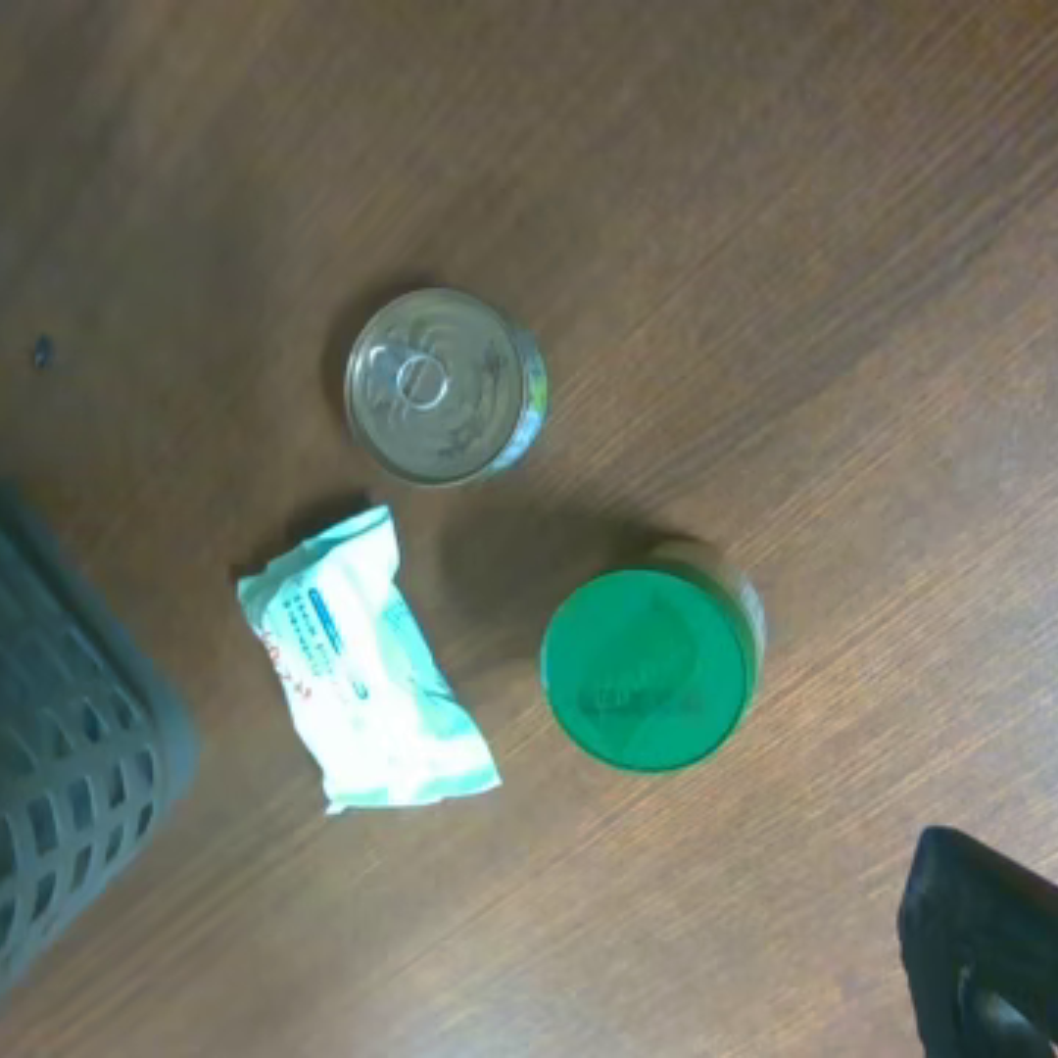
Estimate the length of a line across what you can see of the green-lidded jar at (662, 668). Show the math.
Physical span ≈ 6.2 cm
Edge pixels: (615, 572), (705, 753)
Span in the image = √((705 − 615)² + (753 − 572)²) = 202 px
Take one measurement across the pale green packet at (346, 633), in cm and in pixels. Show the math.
Physical span ≈ 11.6 cm
Edge pixels: (308, 542), (417, 802)
Span in the image = √((417 − 308)² + (802 − 542)²) = 282 px
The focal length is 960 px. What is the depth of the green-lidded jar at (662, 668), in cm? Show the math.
Depth = focal length × physical span / span in the image = 960 × 6.2 / 202 = 29.5 cm
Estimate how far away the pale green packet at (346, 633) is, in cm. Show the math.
Depth = focal length × physical span / span in the image = 960 × 11.6 / 282 = 39.5 cm
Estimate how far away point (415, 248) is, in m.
0.400
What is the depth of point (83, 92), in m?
0.457
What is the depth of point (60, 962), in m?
0.519
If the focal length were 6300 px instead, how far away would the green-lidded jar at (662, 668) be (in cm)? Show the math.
Depth = focal length × physical span / span in the image = 6300 × 6.2 / 202 = 193.4 cm
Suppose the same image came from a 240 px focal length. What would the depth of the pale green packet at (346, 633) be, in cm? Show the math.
Depth = focal length × physical span / span in the image = 240 × 11.6 / 282 = 9.9 cm
